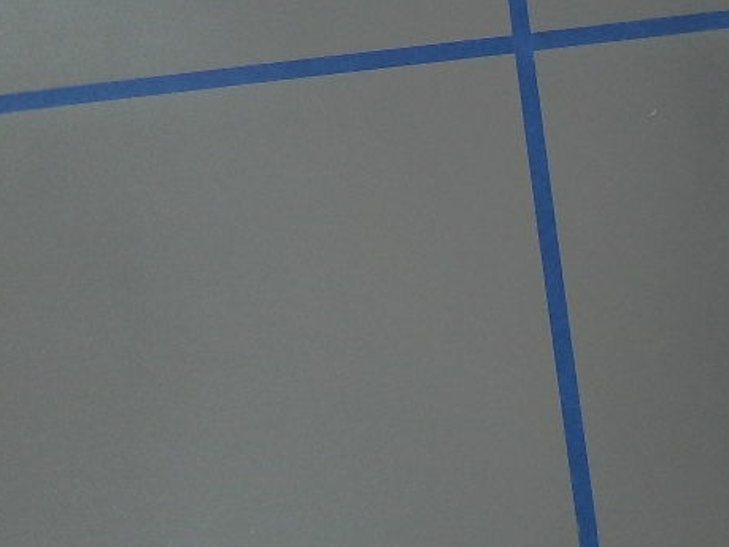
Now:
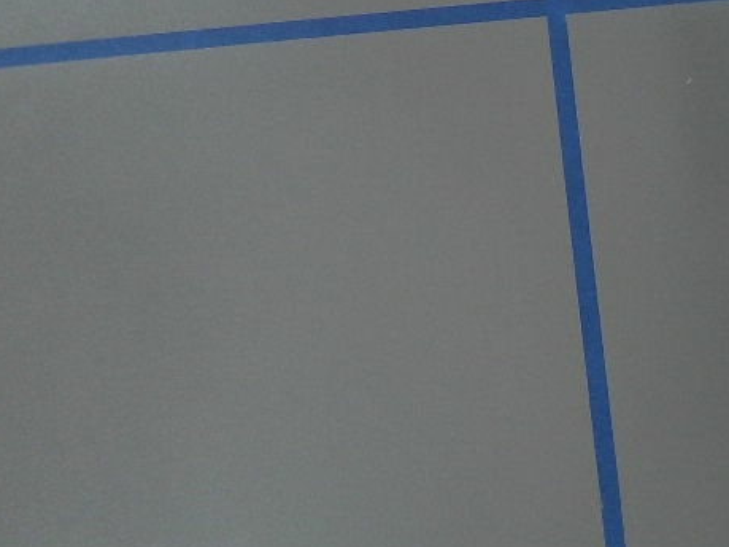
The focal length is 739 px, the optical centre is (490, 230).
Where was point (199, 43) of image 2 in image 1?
[179, 86]
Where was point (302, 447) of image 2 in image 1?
[287, 475]
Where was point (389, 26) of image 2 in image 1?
[363, 65]
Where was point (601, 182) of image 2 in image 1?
[569, 210]
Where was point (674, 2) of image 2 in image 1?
[635, 36]
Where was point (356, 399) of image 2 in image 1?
[338, 427]
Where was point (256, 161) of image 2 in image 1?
[237, 198]
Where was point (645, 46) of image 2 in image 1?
[608, 79]
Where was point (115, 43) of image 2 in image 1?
[98, 88]
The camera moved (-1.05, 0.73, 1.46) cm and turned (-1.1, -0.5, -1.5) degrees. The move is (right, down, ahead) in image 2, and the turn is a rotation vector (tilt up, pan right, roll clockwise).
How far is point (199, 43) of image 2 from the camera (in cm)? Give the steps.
Match in image 1: (179, 86)
Lens distortion: small
With the camera's turn undone = (179, 86) rotated by (1.1, 0.5, 1.5) degrees = (189, 64)
Parallax in y = 64 - 43 = 21 px
Pixels from centre = 64 - 230 = -166 px
Depth = (focal length * move down - pixels from centre * move ahead) / parallax = (739 * 0.73 - (-166) * 1.46) / 21 = (539.47 - (-242.36)) / 21 = 781.83 / 21 = 37.2 cm
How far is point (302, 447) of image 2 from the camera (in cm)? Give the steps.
Match in image 1: (287, 475)
Lens distortion: small
With the camera's turn undone = (287, 475) rotated by (1.1, 0.5, 1.5) degrees = (289, 454)
Parallax in x = 289 - 302 = -13 px
Pixels from centre = 289 - 490 = -201 px
Depth = (focal length * move right - pixels from centre * move ahead) / parallax = (739 * (-1.05) - (-201) * 1.46) / (-13) = (-775.95 - (-293.46)) / (-13) = -482.49 / (-13) = 37.1 cm
